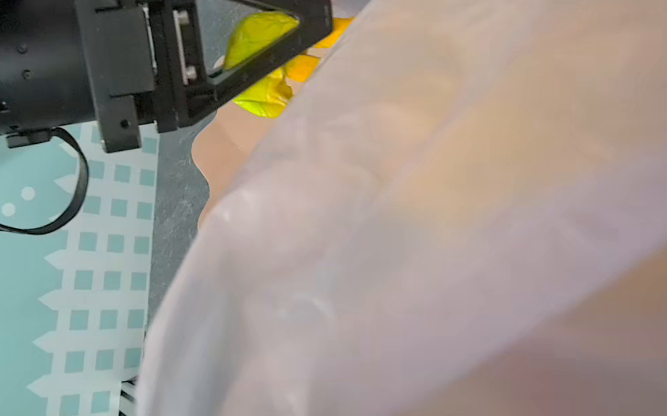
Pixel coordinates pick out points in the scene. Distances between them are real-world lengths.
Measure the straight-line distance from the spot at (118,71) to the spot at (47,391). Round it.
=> 73 cm
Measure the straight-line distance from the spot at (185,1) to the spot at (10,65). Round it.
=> 7 cm
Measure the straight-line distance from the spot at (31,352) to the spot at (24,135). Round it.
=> 65 cm
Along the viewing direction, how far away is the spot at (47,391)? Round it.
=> 68 cm
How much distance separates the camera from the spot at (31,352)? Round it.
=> 67 cm
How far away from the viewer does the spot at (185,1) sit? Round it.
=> 16 cm
